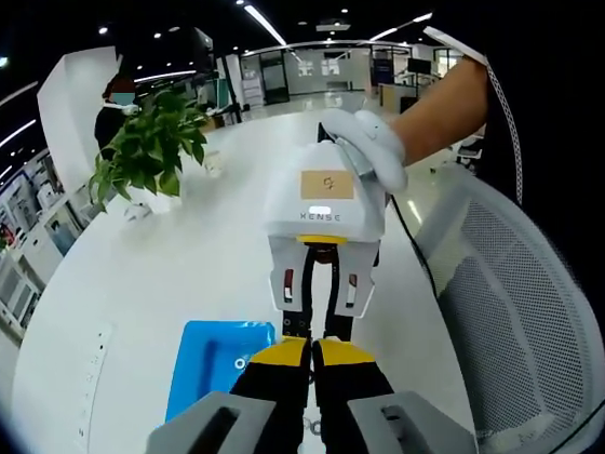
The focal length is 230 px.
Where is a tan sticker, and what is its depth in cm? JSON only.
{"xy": [319, 184], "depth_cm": 10.9}
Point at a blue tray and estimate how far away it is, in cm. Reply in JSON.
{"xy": [215, 348], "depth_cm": 27.0}
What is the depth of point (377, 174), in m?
0.113
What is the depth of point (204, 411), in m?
0.045
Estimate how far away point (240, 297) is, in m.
0.342
